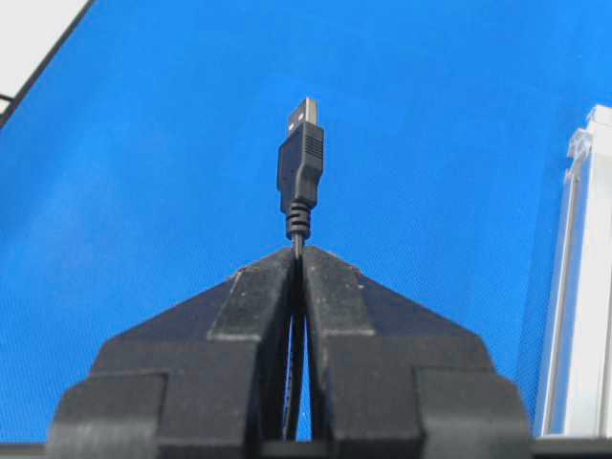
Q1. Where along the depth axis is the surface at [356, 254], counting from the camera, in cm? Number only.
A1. 27.0

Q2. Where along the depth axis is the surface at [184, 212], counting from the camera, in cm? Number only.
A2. 27.4

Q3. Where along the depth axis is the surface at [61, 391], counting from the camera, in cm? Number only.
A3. 23.3

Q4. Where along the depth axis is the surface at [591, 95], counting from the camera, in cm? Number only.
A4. 32.4

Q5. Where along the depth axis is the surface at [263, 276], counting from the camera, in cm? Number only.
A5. 12.7

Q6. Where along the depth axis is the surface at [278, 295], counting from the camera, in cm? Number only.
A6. 11.7

